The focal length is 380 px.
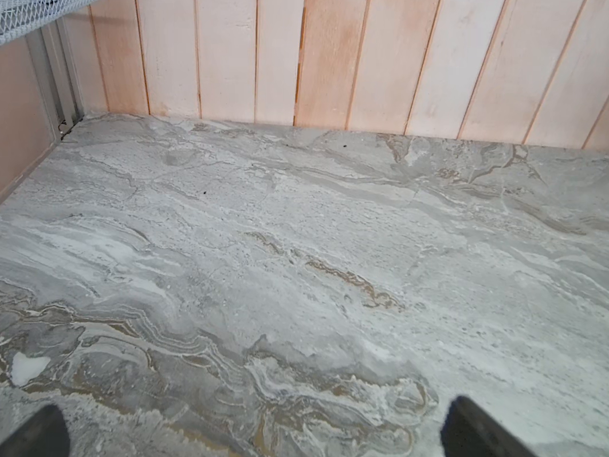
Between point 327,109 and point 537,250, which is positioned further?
point 327,109

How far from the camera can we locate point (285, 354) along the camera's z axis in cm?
23.2

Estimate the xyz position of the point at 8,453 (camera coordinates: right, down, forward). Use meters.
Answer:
(-0.059, 0.041, 0.072)

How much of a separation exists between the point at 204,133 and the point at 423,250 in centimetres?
24.7

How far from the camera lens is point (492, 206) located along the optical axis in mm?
359

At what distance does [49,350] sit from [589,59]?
55.2 cm

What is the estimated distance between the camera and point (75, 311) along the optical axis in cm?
23.3

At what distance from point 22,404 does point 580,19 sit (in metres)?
0.56

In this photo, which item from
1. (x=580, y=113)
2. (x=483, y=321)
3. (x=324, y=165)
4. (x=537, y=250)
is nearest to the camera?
(x=483, y=321)

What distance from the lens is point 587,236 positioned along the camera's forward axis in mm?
343

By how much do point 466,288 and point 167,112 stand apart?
37.1cm

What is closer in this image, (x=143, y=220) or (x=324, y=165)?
(x=143, y=220)

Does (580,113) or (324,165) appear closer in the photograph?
(324,165)

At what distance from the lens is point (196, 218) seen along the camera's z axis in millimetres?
308

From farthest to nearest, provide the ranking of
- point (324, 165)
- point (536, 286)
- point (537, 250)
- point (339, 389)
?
1. point (324, 165)
2. point (537, 250)
3. point (536, 286)
4. point (339, 389)

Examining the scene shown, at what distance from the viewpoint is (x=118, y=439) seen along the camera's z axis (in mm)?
187

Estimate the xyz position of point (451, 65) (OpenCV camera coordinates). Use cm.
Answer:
(15.8, -16.9, 43.7)

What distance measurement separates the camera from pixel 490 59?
435 mm

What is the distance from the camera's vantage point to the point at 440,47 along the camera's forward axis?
1.396 feet

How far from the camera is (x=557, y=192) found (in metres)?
0.38

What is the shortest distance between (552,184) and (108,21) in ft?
1.60

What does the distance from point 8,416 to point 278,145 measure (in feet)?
0.98

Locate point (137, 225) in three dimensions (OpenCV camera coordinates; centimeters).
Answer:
(-13.4, -0.2, 29.4)
